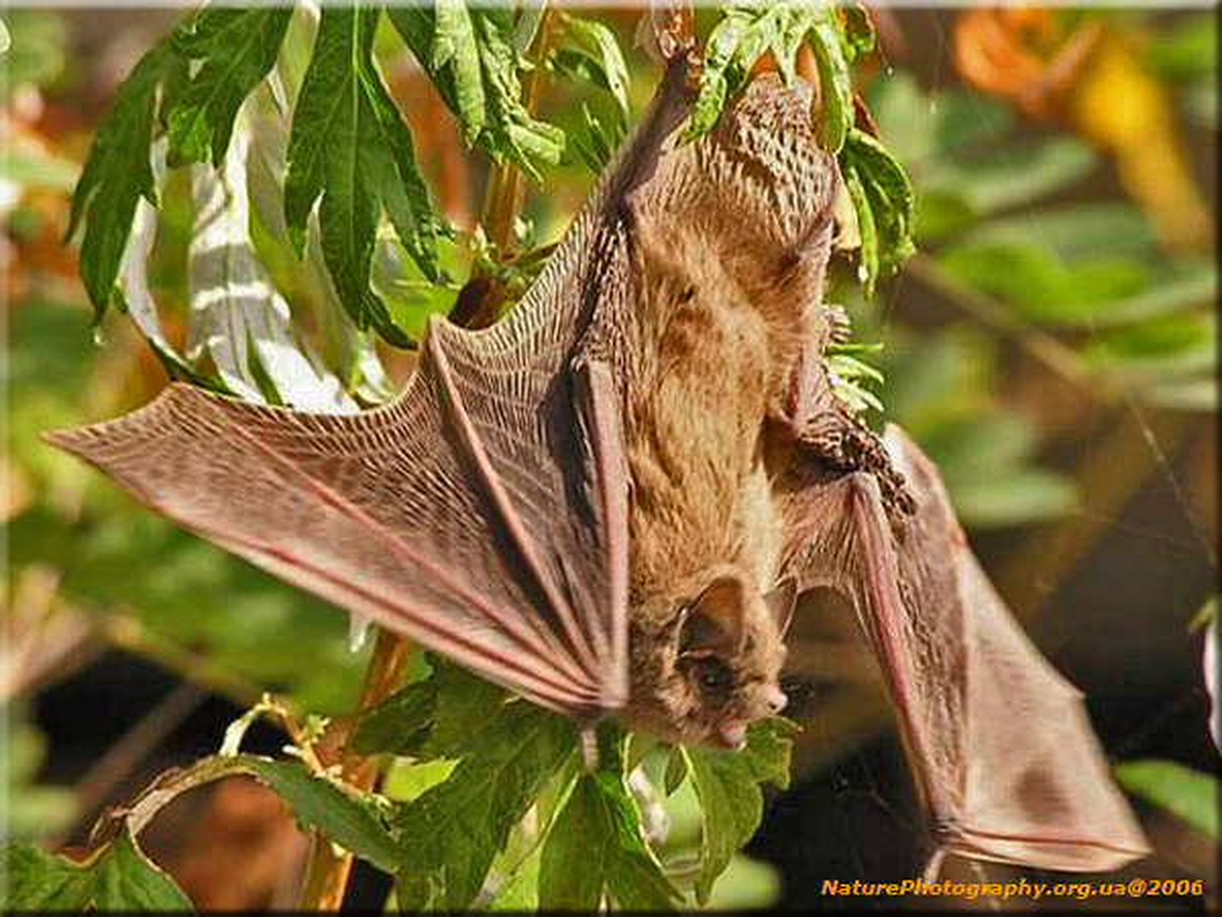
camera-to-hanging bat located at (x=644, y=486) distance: 13.5 inches.
